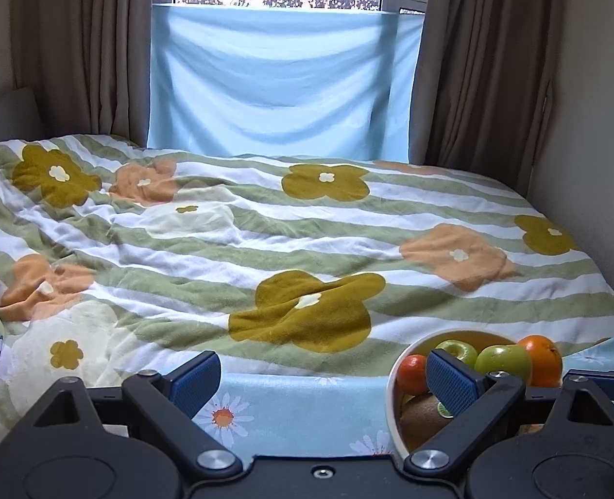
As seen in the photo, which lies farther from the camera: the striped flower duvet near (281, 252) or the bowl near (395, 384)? the striped flower duvet
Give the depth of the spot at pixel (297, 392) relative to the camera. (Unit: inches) 12.8 in
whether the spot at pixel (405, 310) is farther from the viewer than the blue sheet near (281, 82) no
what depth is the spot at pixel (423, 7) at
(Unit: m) 1.193 m
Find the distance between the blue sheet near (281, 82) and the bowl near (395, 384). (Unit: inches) 53.5 in
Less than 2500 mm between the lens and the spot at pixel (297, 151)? yes
